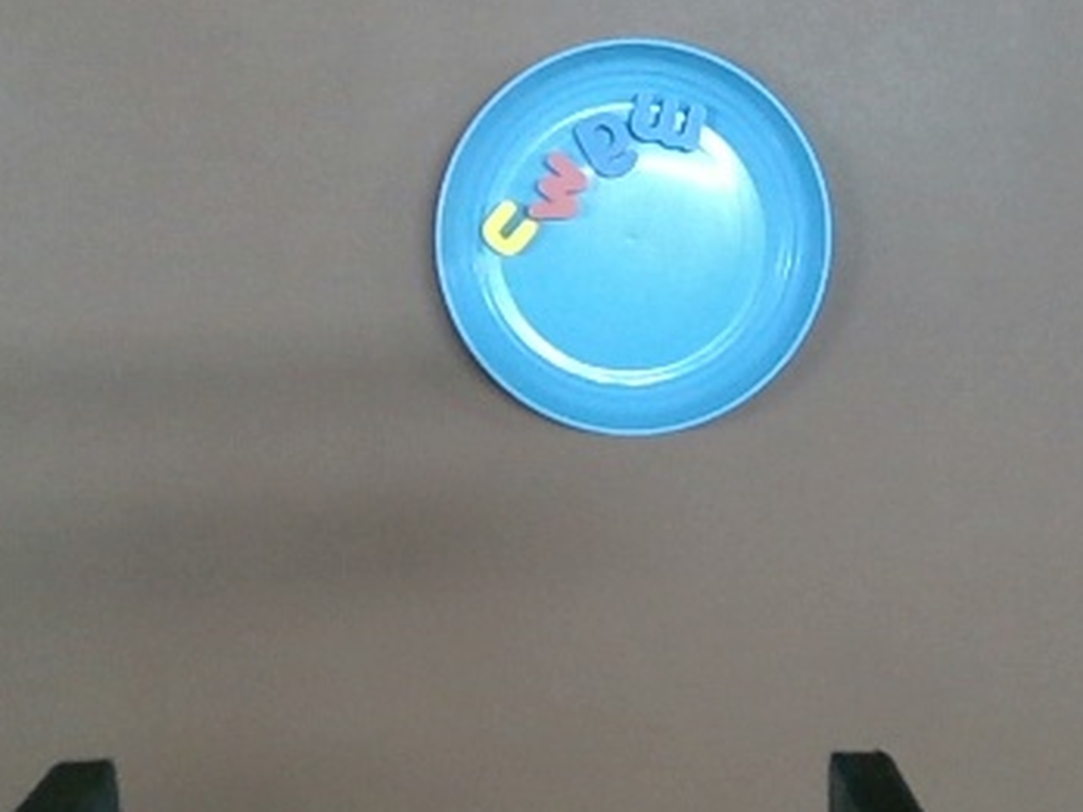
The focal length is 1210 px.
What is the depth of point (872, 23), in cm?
61.0
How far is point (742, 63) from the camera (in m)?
0.613
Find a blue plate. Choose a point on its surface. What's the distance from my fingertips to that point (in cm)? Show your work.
Where the fingertips would meet: at (478, 773), depth ≈ 16.4 cm
Blue plate: at (630, 241), depth ≈ 61.9 cm
Ahead = object depth - fingertip depth = 61.9 - 16.4 = 45.5 cm
Right of the fingertips ≈ 4.8 cm
Down from the fingertips ≈ -10.8 cm
Distance = √(ahead² + right² + down²) = √(45.5² + 4.8² + (-10.8)²) = 47.0 cm
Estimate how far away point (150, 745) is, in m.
0.658
